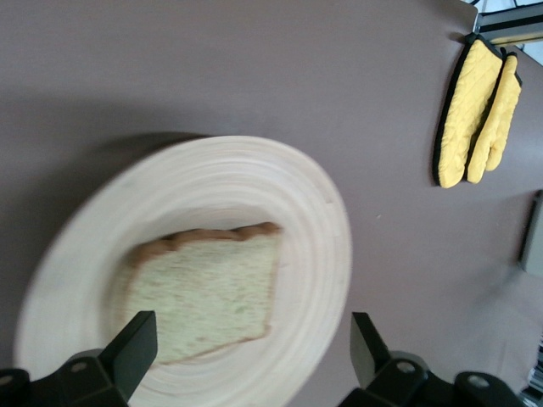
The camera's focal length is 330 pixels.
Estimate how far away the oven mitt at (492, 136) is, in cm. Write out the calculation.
Real size ~ 21.3 cm
Endpoints: (477, 182), (517, 62)
Size in pixels = sqrt((517 - 477)**2 + (182 - 62)**2) = 126 px
Depth = focal length * real size / size in pixels = 330 * 21.3 / 126 = 55.8 cm
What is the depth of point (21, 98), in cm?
20.0
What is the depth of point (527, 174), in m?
0.853
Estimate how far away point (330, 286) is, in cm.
39.4
